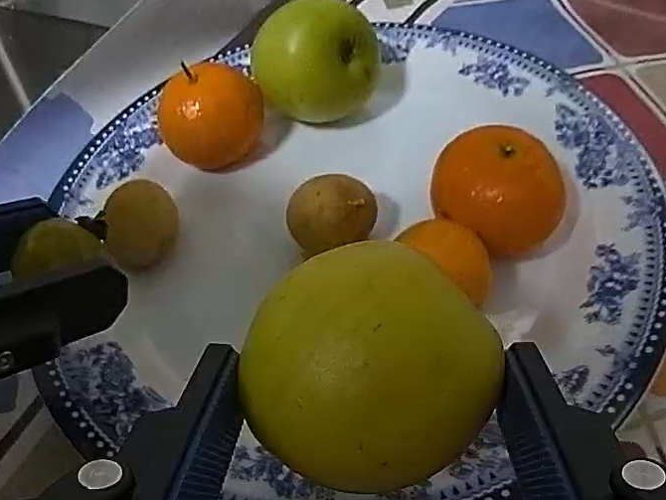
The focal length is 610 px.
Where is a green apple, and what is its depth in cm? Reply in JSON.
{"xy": [316, 59], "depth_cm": 21.6}
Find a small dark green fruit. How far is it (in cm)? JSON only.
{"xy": [49, 248], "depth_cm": 13.9}
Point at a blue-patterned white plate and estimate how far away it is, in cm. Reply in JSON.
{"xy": [610, 143], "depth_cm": 20.9}
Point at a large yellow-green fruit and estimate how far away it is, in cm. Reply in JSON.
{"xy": [372, 367], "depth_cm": 9.8}
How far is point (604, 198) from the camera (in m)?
0.195
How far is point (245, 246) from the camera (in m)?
0.202
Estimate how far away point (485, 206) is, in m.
0.174
